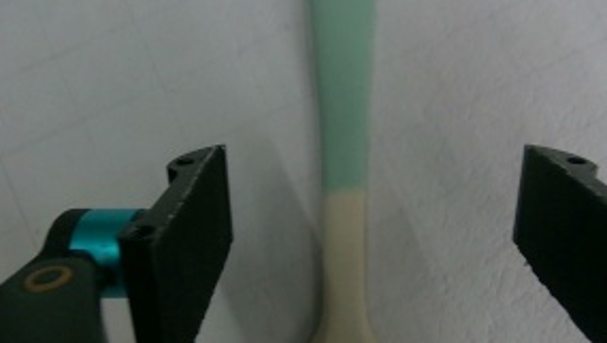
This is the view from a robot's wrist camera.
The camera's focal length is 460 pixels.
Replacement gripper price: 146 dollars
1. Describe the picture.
A long, narrow object, green at the top and beige at the bottom, lies on a pale surface between two black gripper jaws.
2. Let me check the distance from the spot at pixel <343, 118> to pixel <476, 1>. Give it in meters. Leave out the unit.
0.048
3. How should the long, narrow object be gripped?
Close the jaws gently on both sides of its narrow part.
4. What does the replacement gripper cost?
The replacement gripper costs 146 dollars.
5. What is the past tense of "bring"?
Brought
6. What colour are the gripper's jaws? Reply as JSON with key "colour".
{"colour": "black"}
